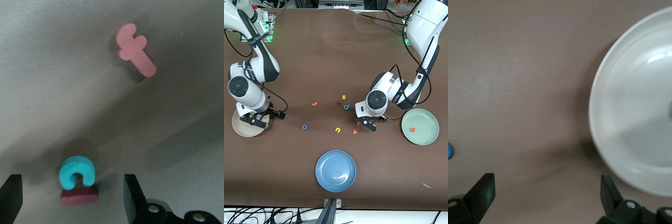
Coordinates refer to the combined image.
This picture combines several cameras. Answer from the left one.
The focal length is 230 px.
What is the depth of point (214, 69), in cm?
14.1
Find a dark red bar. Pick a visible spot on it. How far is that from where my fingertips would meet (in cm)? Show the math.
Where the fingertips would meet: pixel (72, 183), depth ≈ 16.4 cm
Dark red bar: pixel (78, 195), depth ≈ 16.2 cm
Ahead = object depth - fingertip depth = 16.2 - 16.4 = -0.2 cm
Right of the fingertips ≈ 0.4 cm
Down from the fingertips ≈ 0.8 cm
Straight-line distance = √(ahead² + right² + down²) = √((-0.2)² + 0.4² + 0.8²) = 0.9 cm
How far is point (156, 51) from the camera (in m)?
0.138
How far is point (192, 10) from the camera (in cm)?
13.1
